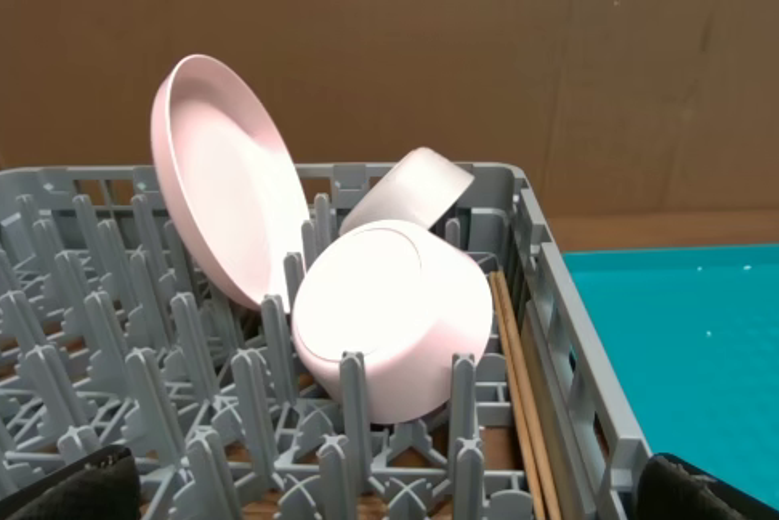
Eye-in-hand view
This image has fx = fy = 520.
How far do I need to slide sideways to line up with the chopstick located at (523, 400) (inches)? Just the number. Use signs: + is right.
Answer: +3.1
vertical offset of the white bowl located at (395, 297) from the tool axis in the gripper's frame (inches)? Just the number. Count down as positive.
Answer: +1.9
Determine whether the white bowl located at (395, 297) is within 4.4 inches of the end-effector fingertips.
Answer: no
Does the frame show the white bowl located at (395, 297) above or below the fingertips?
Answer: above
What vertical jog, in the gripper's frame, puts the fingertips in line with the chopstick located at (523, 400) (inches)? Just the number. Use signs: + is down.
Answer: +4.8
